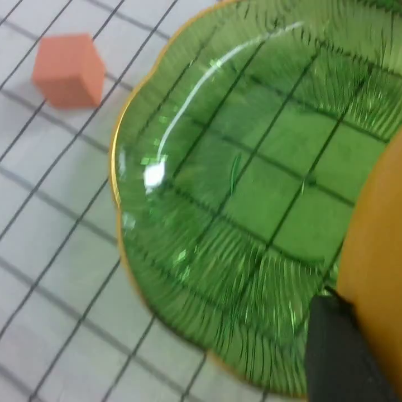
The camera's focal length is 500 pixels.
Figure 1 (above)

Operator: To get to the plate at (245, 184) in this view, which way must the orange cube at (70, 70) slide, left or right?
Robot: Right.
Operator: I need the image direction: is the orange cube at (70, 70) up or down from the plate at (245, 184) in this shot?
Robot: Up.
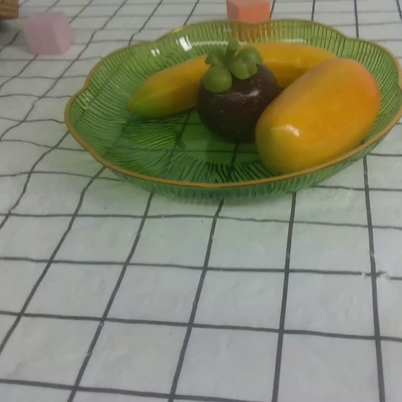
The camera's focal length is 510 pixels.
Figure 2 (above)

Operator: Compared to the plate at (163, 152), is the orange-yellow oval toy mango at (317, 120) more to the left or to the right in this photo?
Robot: Right.
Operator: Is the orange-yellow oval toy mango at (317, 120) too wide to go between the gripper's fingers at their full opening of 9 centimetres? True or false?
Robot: False.
